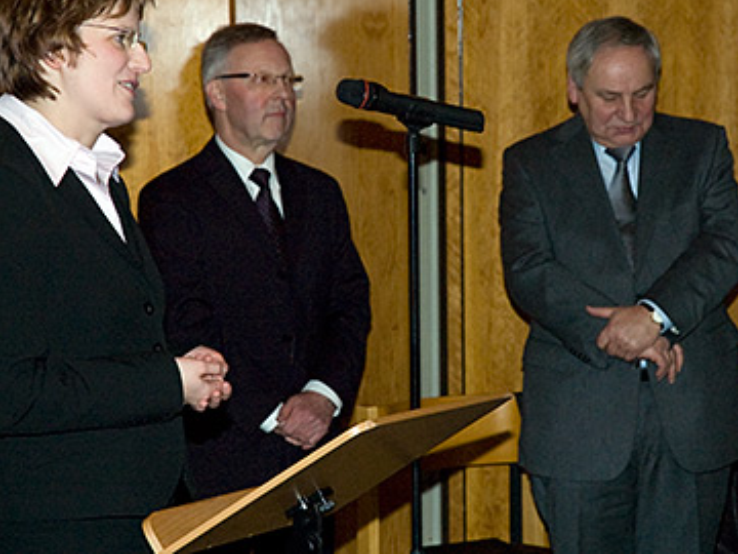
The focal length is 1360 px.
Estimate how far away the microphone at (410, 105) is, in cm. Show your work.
Edge pixels: (335, 89), (484, 130)
Physical size across the view ≈ 32.0 cm
Apparent size = √((484 - 335)² + (130 - 89)²) = 155 px
Depth = focal length · physical size / apparent size = 1360 · 32.0 / 155 = 280.8 cm
